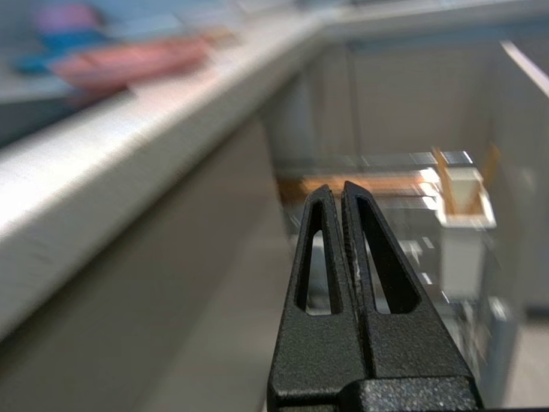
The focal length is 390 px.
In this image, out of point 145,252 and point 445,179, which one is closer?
point 145,252

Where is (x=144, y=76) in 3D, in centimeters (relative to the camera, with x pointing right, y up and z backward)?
(-14.1, 14.0, -43.7)

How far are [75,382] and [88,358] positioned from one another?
0.58 inches

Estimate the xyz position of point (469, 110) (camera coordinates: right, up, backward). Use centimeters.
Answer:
(38.8, 19.1, -75.3)

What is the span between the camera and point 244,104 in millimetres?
409

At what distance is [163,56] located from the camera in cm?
44.3

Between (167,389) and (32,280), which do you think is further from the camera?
(167,389)

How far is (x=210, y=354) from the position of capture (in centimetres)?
38.2

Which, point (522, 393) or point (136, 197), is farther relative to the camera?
point (522, 393)

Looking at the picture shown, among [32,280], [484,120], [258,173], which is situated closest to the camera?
[32,280]

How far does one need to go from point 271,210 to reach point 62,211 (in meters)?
0.353

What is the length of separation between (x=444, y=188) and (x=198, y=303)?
423mm

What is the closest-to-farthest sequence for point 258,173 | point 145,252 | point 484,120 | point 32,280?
point 32,280, point 145,252, point 258,173, point 484,120

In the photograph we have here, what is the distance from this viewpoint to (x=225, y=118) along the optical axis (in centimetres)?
36.6

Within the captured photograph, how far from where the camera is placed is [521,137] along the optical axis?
19.77 inches

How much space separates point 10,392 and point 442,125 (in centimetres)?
79.6

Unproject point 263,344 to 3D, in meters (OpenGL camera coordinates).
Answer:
(-0.015, -0.183, -0.512)

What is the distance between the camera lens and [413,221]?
0.659 metres

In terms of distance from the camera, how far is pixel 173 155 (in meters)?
0.286

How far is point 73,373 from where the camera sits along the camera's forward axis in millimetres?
233

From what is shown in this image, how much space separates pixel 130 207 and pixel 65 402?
0.381 feet

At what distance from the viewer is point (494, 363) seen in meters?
0.642

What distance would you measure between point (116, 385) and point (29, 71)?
24.70 inches
